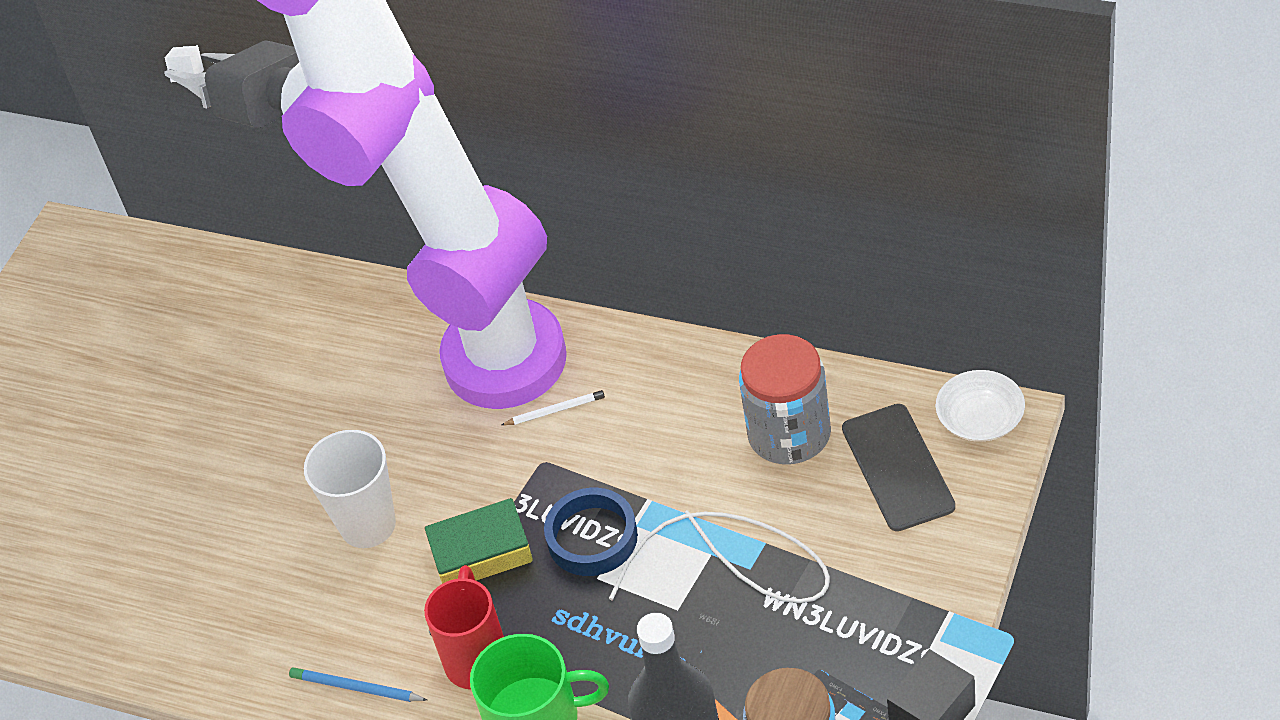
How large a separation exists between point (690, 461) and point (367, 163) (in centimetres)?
48.2

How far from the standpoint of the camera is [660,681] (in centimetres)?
200.6

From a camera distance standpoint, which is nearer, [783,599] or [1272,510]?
[783,599]

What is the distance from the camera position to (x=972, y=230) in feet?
8.164

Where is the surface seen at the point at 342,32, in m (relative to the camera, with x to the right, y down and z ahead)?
(-0.279, -0.307, 2.189)

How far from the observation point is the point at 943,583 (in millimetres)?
2316

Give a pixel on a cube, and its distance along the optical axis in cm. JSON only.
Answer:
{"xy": [184, 60], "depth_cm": 243.6}

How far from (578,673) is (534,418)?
1.237 feet

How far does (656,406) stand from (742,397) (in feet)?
0.478

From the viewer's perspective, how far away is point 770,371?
2.363m

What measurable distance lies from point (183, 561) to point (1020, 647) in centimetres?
118.6

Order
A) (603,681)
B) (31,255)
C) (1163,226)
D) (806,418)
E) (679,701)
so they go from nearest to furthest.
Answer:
(679,701)
(603,681)
(806,418)
(31,255)
(1163,226)

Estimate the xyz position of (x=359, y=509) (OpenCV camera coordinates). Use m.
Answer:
(-0.284, 0.152, 2.369)

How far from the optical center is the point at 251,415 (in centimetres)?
256.9

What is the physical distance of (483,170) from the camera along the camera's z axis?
269.7 centimetres

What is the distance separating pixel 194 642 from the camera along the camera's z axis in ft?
7.835

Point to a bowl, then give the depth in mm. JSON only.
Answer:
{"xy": [980, 405], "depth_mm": 2444}

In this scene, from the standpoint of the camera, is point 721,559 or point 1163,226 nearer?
point 721,559

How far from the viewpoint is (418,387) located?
256.4cm
